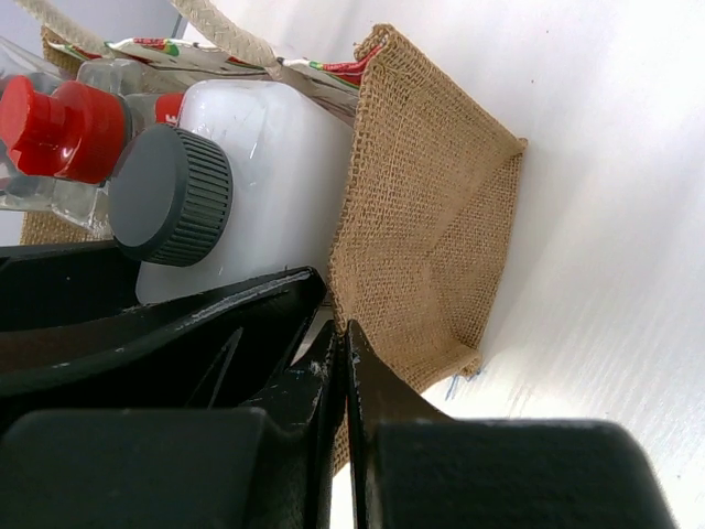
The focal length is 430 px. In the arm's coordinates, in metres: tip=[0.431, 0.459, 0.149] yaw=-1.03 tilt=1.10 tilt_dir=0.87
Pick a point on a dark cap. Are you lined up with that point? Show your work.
Dark cap: pixel (170, 193)
Where the gripper would land if it went straight down: (341, 326)
Gap right in the picture ~ -0.004 m
Gap up in the picture ~ 0.030 m
Picture right, in the arm's axes = (cos(yaw), sin(yaw)) = (cos(-1.03), sin(-1.03)) = (0.515, -0.857)
Picture up, in the arm's axes = (-sin(yaw), cos(yaw)) = (0.857, 0.515)
Move = gap right * picture right + gap up * picture up = -0.004 * (0.515, -0.857) + 0.030 * (0.857, 0.515) = (0.024, 0.019) m
Target = tip + move = (0.431, 0.459) + (0.024, 0.019) = (0.455, 0.478) m
Distance to move = sqrt(0.024**2 + 0.019**2) = 0.031 m
Lined up (within 0.02 m)? 0.031 >= 0.02, so no
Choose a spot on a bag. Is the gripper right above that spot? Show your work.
Bag: pixel (422, 241)
Where the gripper would land if it went straight down: (341, 326)
Gap right in the picture ~ 0.018 m
Gap up in the picture ~ 0.034 m
Picture right, in the arm's axes = (cos(yaw), sin(yaw)) = (cos(-1.03), sin(-1.03)) = (0.515, -0.857)
Picture up, in the arm's axes = (-sin(yaw), cos(yaw)) = (0.857, 0.515)
Move = gap right * picture right + gap up * picture up = 0.018 * (0.515, -0.857) + 0.034 * (0.857, 0.515) = (0.038, 0.002) m
Target = tip + move = (0.431, 0.459) + (0.038, 0.002) = (0.469, 0.461) m
Distance to move = sqrt(0.038**2 + 0.002**2) = 0.038 m
Lined up (within 0.02 m)? 0.038 >= 0.02, so no
